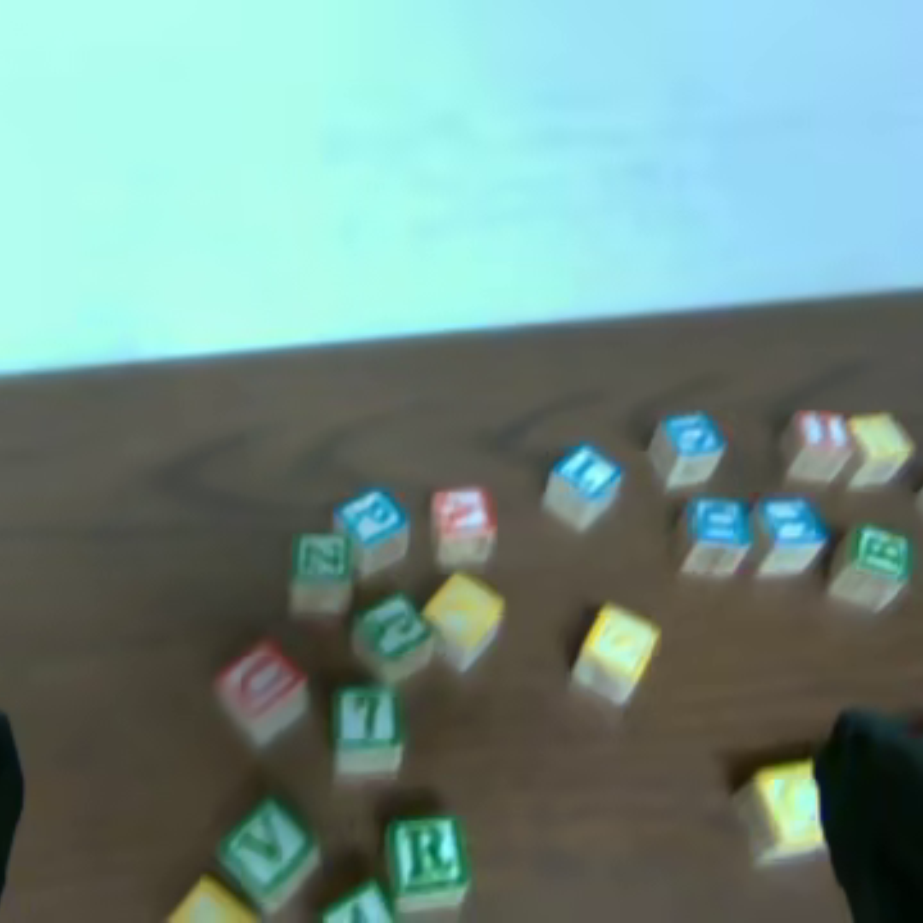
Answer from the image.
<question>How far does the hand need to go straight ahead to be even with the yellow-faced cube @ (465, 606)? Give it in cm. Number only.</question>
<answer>26.8</answer>
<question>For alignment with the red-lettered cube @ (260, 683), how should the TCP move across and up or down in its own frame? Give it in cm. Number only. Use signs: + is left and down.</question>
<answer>6.9, 18.6</answer>
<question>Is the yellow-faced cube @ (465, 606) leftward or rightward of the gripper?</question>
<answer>right</answer>
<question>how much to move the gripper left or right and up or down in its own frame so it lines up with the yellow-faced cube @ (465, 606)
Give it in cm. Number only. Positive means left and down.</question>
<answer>-2.7, 17.2</answer>
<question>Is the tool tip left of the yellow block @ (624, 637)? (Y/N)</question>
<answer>Y</answer>
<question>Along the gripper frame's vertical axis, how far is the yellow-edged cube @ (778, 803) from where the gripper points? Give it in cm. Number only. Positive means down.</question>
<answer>21.7</answer>
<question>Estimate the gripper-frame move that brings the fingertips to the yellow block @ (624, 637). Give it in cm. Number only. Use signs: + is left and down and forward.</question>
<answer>-10.4, 18.3, 25.7</answer>
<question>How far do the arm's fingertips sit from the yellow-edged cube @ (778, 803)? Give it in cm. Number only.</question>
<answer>32.7</answer>
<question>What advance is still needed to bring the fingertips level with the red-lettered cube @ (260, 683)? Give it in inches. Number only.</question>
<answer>8.9</answer>
